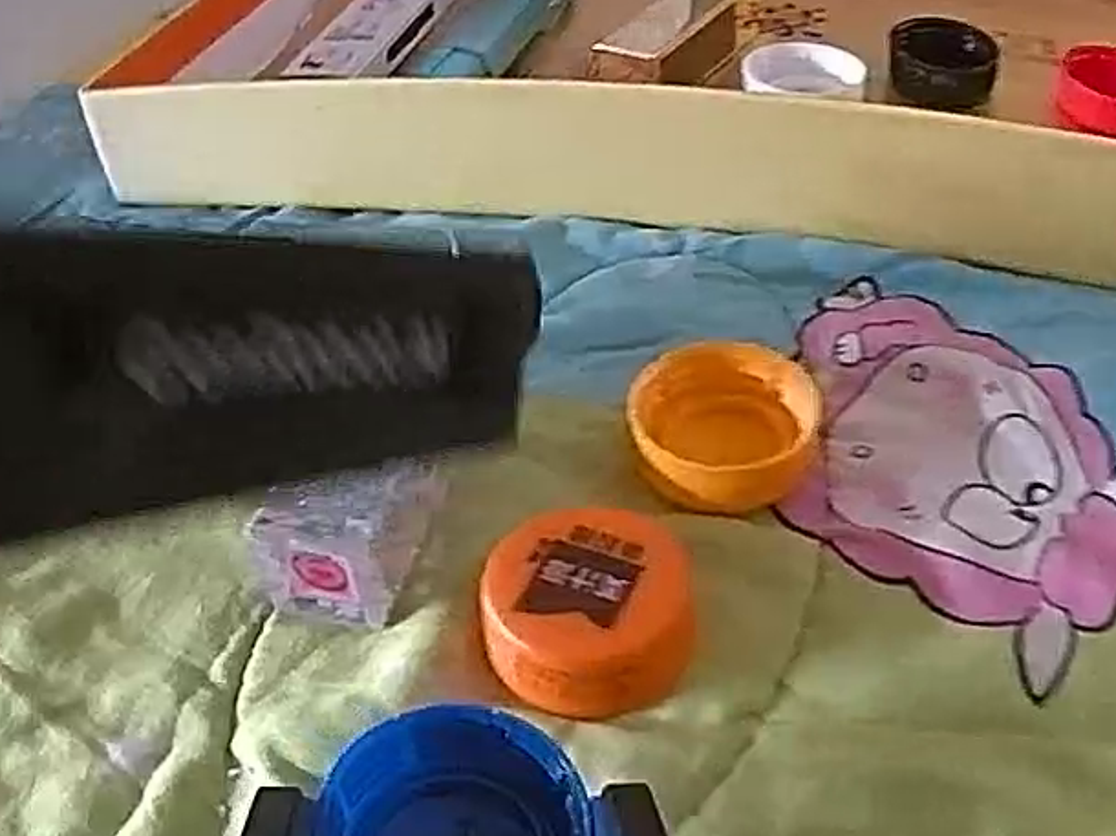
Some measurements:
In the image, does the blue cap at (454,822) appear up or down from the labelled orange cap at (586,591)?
down
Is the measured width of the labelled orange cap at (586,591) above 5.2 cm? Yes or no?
no
